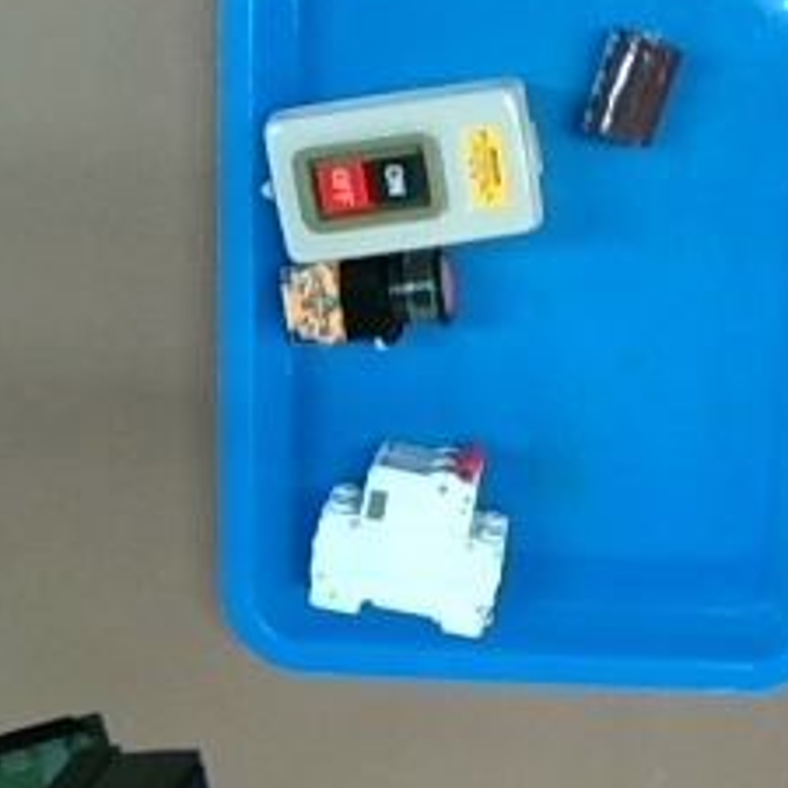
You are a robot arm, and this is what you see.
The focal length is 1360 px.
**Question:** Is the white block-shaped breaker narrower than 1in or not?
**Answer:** no

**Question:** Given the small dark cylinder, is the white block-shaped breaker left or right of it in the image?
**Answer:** left

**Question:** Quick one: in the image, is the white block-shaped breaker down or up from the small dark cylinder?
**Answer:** down

